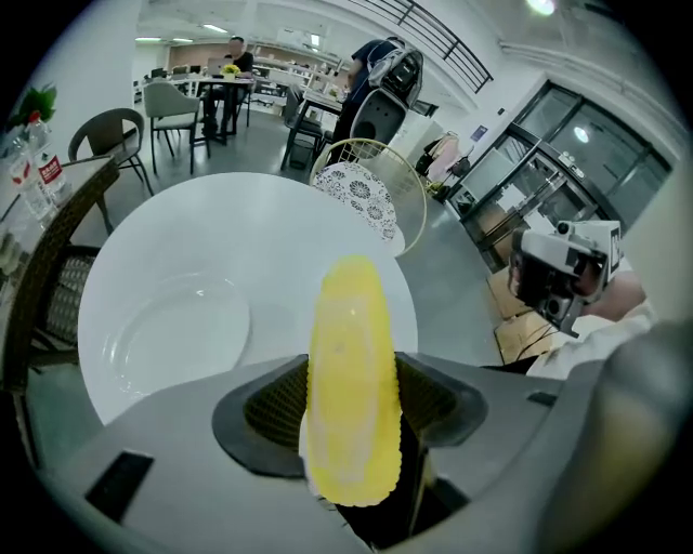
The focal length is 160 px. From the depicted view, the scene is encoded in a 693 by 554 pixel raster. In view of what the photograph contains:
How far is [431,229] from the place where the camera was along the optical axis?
7.751 feet

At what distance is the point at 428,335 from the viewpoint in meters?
1.270

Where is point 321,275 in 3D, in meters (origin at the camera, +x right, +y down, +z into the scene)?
(-0.042, 0.001, 0.239)

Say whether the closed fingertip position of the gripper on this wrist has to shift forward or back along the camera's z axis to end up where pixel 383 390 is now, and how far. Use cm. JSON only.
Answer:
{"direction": "back", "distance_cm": 3.0}

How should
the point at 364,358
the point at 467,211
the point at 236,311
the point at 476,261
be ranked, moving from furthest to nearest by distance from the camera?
1. the point at 467,211
2. the point at 476,261
3. the point at 236,311
4. the point at 364,358

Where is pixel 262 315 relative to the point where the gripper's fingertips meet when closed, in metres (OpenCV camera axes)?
(-0.110, -0.006, 0.065)

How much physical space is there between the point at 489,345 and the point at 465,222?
298.7cm

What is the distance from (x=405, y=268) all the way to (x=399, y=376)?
1.584 metres

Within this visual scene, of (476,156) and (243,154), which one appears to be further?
(476,156)

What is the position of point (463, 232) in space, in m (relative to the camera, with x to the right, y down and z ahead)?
(2.536, -0.954, 3.148)

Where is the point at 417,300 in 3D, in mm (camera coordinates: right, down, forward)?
(620, 233, 1428)

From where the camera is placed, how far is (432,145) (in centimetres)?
316.6

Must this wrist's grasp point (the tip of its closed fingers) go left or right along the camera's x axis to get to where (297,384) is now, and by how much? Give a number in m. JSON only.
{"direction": "left", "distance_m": 0.036}

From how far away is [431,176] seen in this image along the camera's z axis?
3.425 meters

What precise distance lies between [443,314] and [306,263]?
165.4 centimetres

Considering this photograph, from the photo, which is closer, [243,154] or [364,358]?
[364,358]

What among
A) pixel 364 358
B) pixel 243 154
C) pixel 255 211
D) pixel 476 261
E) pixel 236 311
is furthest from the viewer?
pixel 476 261

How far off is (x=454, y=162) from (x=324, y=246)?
4.463m

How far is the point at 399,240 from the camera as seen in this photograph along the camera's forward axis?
71.2 centimetres

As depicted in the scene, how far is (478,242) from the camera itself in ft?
10.169

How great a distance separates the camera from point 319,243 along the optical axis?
27.0 cm

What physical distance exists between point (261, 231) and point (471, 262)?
318.5cm

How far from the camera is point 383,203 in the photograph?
73.5cm

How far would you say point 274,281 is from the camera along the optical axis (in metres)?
0.204

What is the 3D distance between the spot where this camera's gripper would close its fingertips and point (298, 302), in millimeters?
120

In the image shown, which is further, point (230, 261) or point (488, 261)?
point (488, 261)

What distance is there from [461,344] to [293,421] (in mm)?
1859
